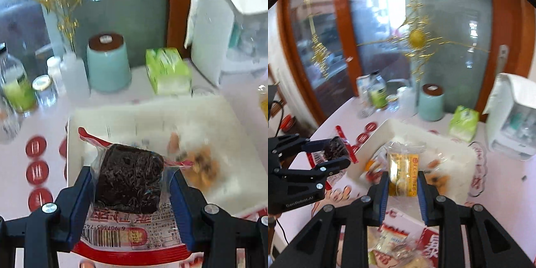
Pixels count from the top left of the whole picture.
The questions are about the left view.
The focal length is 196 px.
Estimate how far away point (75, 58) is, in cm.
42.9
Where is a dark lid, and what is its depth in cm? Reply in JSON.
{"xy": [105, 42], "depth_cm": 43.3}
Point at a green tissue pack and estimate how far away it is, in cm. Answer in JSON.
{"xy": [167, 69], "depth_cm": 46.3}
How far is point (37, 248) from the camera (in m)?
0.05
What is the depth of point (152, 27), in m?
0.54
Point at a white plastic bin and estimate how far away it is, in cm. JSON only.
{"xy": [239, 129], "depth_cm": 32.2}
